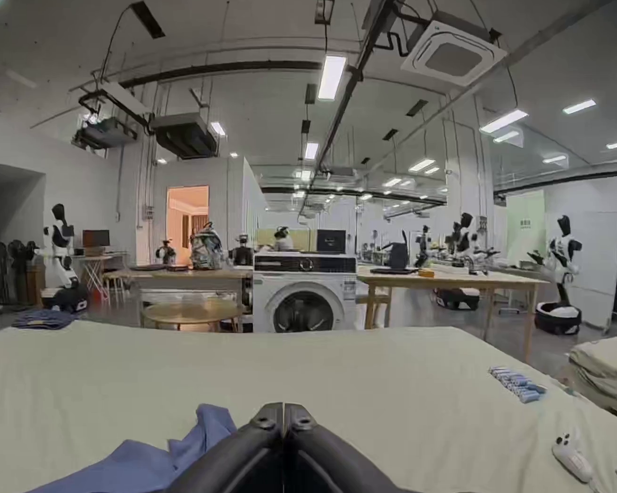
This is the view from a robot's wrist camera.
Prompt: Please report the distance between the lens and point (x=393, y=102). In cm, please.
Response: 716.5 cm.

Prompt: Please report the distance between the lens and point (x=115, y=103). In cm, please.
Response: 359.7 cm.

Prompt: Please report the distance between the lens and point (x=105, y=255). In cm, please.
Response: 408.3 cm.

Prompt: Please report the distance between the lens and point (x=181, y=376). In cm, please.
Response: 57.8 cm.

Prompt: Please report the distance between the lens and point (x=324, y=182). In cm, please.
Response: 880.4 cm.

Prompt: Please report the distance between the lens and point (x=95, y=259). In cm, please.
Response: 360.6 cm.

